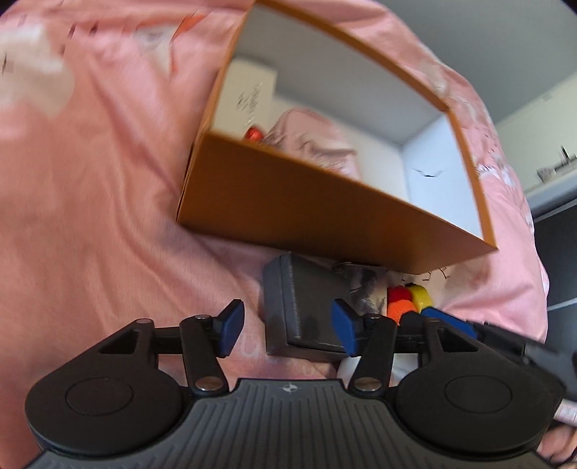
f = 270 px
**Tell me the distance from the viewpoint to the grey case at <299, 307>. (in cm) Digits only.**
18.1

**How far is the spot at pixel <143, 76> from me, looking through this camera? (in cm) Digits only.**
19.2

**How much distance separates the camera from the spot at pixel <185, 221>? (in cm) Digits only.**
18.5

**Between the spot at pixel <254, 35> and the spot at pixel <475, 264>, which is further from where the shot was taken?**
spot at pixel <475, 264>

**Does the spot at pixel <299, 294> appear closer to the camera than the spot at pixel <335, 74> in this picture? Answer yes or no.**
Yes.

**If you stretched a string from the spot at pixel <143, 76> straight to the grey case at <299, 307>, how long would it be? (in cm) Digits only.**
24.9

**what is distance of the spot at pixel <372, 91> to the camera
(in cm) Digits only.**
30.0

**Let me check the distance from the spot at pixel <299, 294> to the spot at pixel <254, 35>. (in cm) Digits only.**
27.0

